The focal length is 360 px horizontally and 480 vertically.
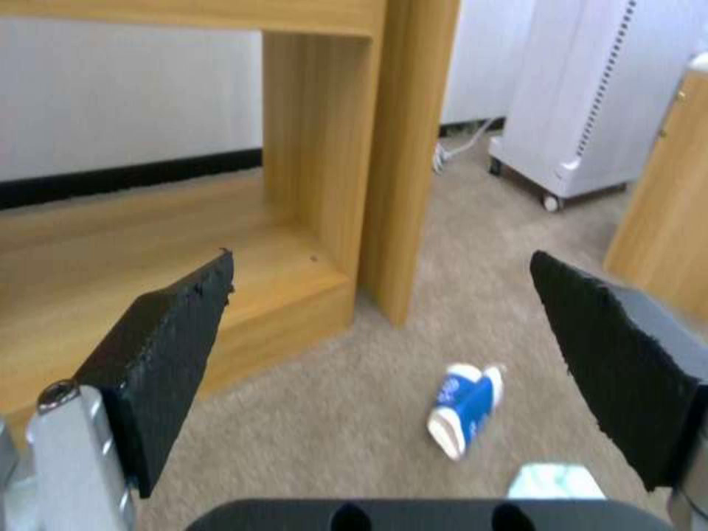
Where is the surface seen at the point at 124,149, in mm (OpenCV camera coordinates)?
(-600, -223, 928)

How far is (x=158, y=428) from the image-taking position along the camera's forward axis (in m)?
0.08

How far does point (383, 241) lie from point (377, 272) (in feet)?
0.18

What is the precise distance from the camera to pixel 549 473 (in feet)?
1.62

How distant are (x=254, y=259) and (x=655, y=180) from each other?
906mm

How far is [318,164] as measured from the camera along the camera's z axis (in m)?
0.64

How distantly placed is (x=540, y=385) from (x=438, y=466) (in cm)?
24.8

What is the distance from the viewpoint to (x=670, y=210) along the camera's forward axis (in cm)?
80.9

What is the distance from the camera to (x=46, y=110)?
2.663 ft

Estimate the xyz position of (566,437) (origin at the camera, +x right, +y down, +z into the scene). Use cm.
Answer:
(34.0, 20.9, 56.4)

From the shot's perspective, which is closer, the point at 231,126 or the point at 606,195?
the point at 231,126

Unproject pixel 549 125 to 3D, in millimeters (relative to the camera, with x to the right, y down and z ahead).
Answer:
(611, -325, 1111)

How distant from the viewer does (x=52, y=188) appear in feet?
2.84

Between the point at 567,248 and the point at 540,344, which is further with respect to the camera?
the point at 567,248

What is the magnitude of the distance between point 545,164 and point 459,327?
26.39 inches

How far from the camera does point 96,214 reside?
2.189 ft

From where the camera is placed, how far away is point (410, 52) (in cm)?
52.8

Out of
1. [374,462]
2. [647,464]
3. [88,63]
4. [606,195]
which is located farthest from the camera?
[606,195]

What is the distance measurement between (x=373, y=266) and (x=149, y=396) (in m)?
0.65

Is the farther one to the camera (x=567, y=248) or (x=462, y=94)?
(x=462, y=94)

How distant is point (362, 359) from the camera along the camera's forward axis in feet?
2.11

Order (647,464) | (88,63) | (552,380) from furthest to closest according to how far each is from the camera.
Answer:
(88,63) > (552,380) > (647,464)

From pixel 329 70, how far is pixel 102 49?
62.1cm
